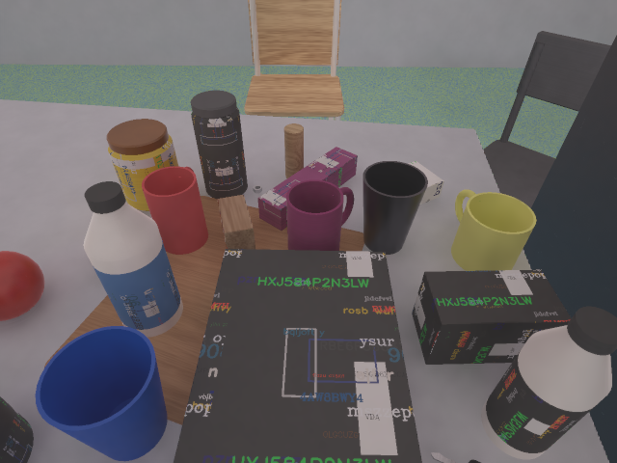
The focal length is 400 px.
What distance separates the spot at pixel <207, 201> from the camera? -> 0.62 m
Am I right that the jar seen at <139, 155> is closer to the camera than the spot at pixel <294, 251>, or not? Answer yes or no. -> no
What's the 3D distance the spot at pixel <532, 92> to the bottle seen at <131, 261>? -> 1.48 m
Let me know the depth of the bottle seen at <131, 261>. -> 0.36 m
